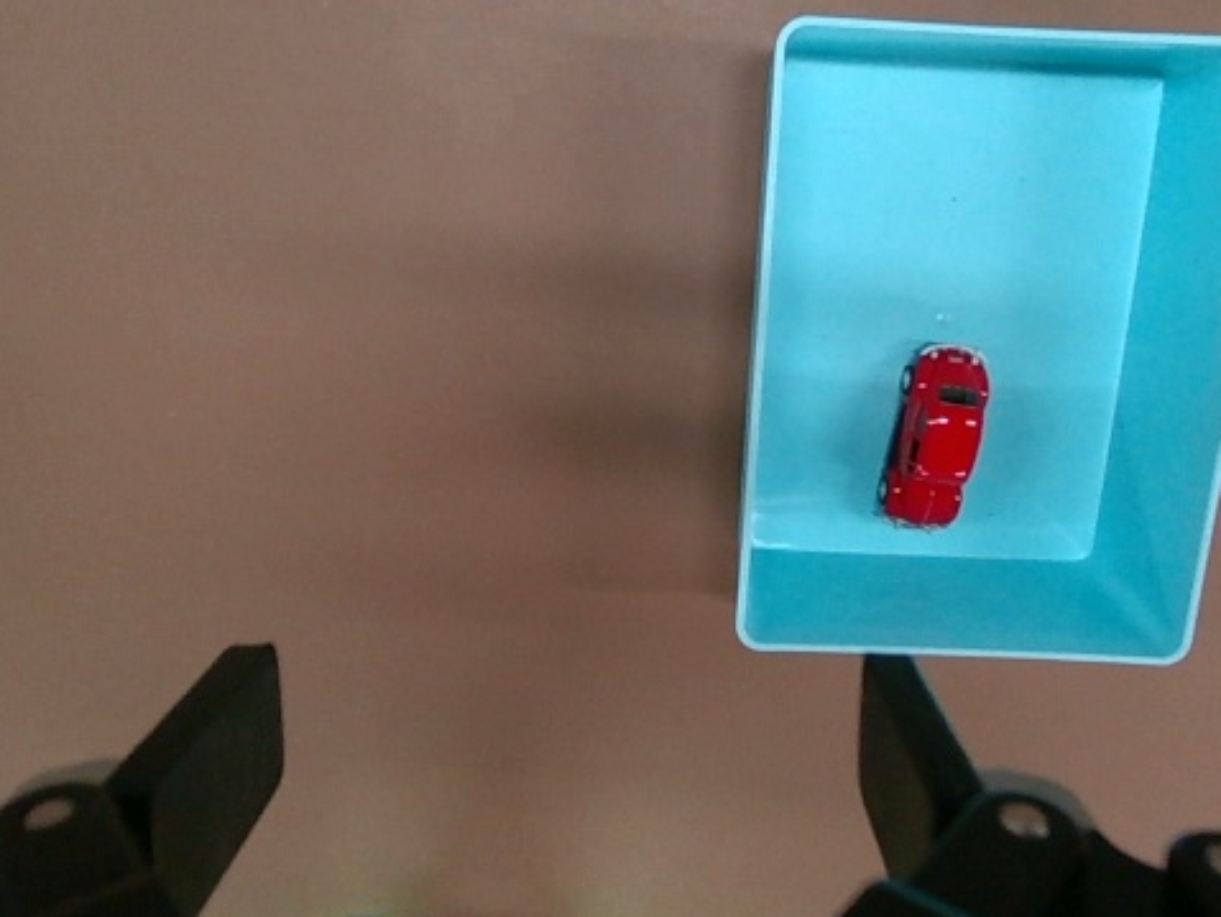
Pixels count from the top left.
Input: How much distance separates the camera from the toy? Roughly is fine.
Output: ~55cm
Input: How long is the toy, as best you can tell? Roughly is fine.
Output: ~11cm
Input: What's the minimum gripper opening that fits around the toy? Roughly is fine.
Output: ~5cm
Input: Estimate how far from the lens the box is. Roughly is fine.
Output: ~51cm
